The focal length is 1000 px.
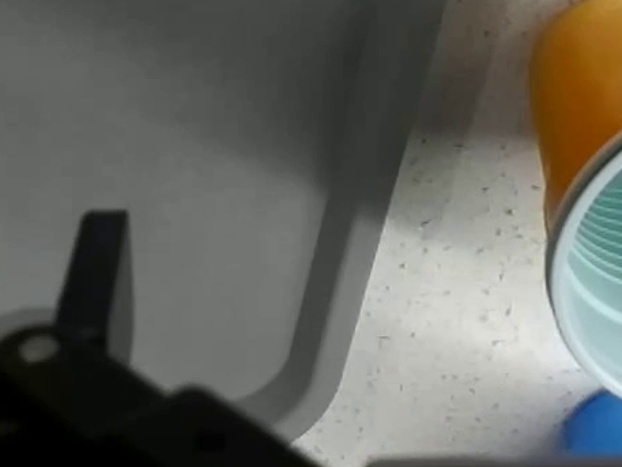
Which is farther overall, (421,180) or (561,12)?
(421,180)

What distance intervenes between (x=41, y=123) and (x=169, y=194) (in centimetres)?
5.4

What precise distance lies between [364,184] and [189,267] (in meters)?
0.076

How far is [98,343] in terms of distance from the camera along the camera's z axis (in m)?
0.122

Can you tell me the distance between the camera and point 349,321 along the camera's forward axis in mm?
397

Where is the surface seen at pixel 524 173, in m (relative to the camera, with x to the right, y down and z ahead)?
(0.076, -0.022, 0.368)

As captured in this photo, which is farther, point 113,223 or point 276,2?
point 276,2

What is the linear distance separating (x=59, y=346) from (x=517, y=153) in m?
0.272

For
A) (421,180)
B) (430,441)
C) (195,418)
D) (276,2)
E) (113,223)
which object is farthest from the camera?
(430,441)

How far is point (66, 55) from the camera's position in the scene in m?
0.344

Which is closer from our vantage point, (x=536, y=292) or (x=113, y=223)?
(x=113, y=223)

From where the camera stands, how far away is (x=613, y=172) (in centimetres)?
23.1

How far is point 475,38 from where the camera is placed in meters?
0.342

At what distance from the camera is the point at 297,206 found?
1.223 feet

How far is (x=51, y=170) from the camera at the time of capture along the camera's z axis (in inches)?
14.45

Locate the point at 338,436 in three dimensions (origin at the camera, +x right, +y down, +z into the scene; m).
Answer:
(0.010, 0.084, 0.429)

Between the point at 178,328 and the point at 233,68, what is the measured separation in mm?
114

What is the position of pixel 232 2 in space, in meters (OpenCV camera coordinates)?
(-0.027, -0.079, 0.334)

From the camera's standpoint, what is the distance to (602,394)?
1.364 feet

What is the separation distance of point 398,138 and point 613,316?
10.6cm

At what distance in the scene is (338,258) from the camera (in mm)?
381

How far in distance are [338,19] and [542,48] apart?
0.222 feet

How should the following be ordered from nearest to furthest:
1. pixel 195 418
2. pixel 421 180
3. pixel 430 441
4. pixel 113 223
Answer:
pixel 195 418
pixel 113 223
pixel 421 180
pixel 430 441
